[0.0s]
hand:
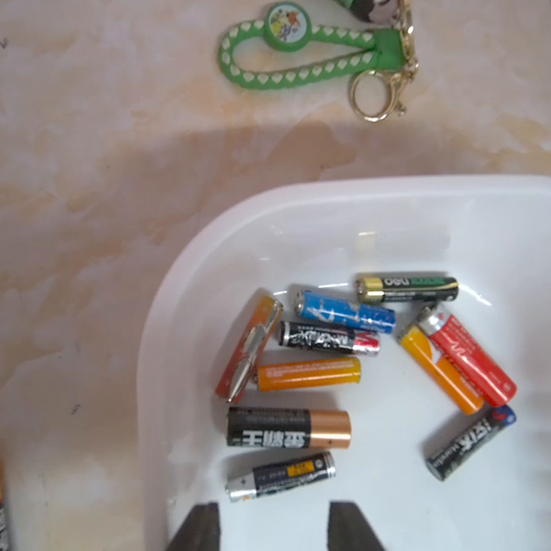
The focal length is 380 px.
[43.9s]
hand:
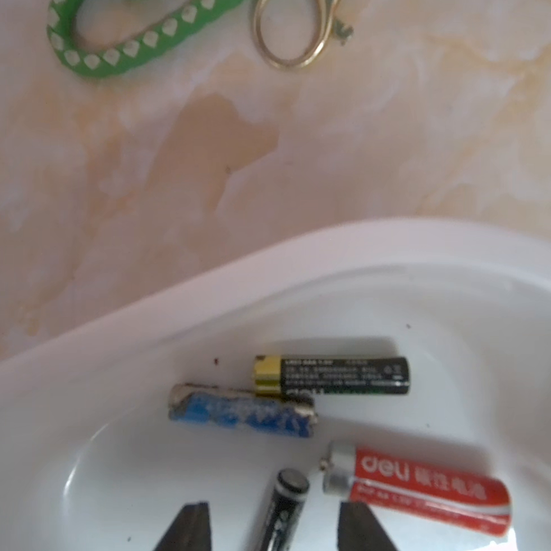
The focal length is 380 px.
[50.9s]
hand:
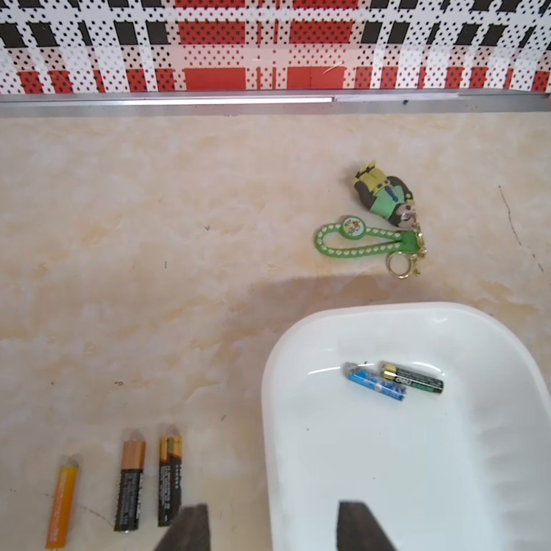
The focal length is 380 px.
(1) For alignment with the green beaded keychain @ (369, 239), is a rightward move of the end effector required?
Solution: Yes
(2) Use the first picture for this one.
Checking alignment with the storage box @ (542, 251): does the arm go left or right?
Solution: Right
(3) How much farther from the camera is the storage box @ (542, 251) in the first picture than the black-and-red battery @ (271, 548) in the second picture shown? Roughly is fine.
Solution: 3 centimetres
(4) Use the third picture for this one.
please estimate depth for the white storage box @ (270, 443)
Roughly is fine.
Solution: 21 centimetres
